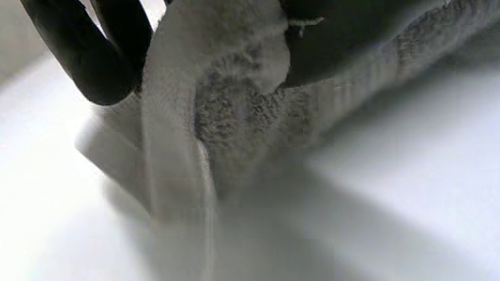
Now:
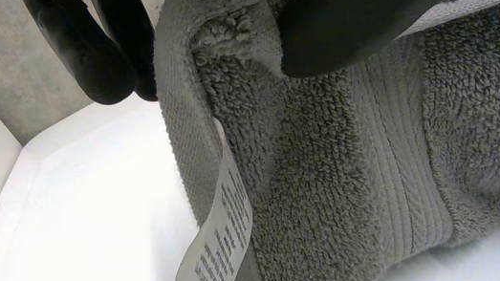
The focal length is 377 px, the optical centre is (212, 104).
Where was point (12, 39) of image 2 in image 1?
out of view
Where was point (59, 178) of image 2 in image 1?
out of view
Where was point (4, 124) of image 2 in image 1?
out of view
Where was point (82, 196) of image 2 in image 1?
out of view
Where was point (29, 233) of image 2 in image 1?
out of view
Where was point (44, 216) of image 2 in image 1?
out of view
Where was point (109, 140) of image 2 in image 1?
out of view
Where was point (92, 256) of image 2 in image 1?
out of view
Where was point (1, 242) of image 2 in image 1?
out of view
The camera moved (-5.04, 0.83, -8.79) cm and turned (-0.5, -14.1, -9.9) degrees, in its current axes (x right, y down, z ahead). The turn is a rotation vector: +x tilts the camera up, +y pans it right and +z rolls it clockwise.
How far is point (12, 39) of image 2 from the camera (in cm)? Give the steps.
Same point in image 1: out of view, so can't triangulate
Depth: about 66.4 cm
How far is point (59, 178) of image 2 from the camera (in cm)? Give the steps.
Same point in image 1: out of view, so can't triangulate
Depth: about 49.5 cm
